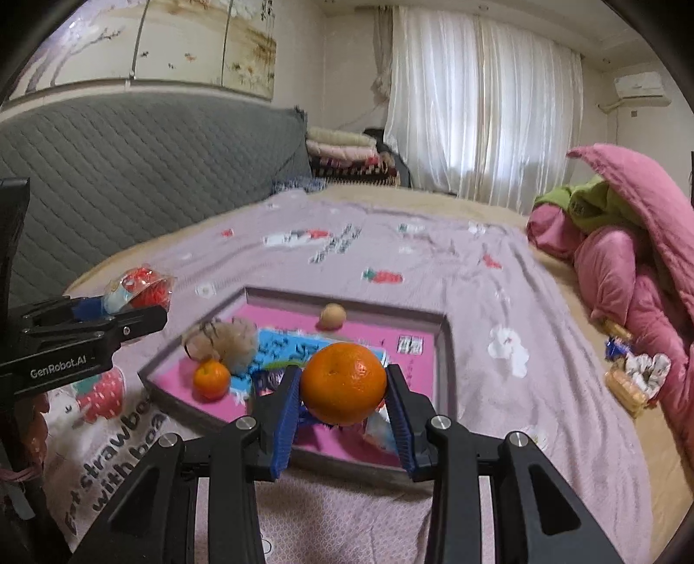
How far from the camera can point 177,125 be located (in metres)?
0.674

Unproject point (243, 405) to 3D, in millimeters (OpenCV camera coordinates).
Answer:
(-97, 98, 229)

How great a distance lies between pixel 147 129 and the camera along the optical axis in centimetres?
56.0

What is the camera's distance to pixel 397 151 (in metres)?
2.305

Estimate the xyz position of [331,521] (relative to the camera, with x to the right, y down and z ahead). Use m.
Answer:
(-0.009, 0.156, 0.143)

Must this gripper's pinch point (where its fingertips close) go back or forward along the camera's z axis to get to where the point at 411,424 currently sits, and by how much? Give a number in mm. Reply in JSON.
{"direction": "back", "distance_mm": 56}

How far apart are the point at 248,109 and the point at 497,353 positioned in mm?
1494

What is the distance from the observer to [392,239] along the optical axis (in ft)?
2.140

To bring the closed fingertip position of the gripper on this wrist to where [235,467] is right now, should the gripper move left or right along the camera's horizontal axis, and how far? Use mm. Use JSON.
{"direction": "left", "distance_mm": 29}

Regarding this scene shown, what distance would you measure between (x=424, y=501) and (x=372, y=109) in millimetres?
2971

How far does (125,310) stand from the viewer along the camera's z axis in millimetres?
128

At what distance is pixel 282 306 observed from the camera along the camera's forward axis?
38.7 centimetres

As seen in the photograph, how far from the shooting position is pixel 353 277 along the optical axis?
0.485m

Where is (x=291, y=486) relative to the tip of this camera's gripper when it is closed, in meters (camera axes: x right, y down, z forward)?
(-0.042, 0.104, 0.037)

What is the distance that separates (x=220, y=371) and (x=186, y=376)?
65 mm

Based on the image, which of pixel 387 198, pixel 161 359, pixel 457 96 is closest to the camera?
pixel 161 359

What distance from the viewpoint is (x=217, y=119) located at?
0.869 metres

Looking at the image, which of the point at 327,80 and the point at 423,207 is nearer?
the point at 423,207

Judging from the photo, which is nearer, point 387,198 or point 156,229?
point 156,229

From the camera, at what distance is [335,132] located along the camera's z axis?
167.8 cm

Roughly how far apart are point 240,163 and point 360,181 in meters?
0.987

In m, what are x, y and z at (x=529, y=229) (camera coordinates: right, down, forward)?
(0.665, -0.267, 0.765)

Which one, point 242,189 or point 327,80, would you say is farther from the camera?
point 327,80

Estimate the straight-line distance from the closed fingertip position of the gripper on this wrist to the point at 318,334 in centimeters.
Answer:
21.2

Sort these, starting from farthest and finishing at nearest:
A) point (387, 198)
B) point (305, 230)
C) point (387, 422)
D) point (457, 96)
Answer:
point (457, 96)
point (387, 198)
point (305, 230)
point (387, 422)

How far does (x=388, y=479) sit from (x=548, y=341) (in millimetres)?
325

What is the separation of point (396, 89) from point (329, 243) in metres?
2.466
